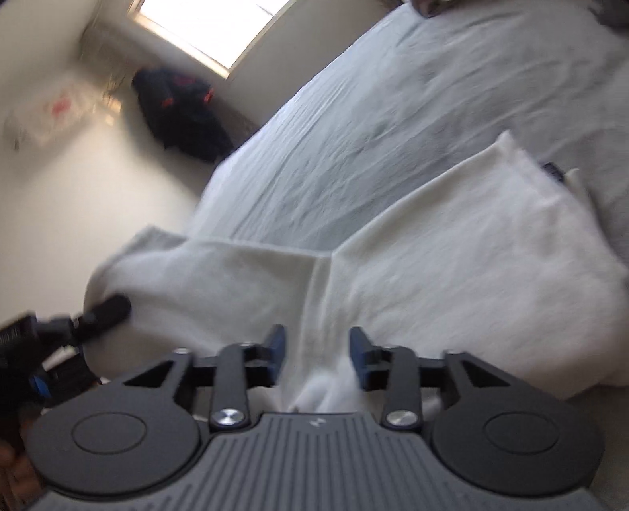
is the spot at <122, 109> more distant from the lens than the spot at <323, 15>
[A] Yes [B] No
A
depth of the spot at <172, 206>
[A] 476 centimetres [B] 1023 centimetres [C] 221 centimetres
C
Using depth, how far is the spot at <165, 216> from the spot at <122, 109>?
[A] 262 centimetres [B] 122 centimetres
B
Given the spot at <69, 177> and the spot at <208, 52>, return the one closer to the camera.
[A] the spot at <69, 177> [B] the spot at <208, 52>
A
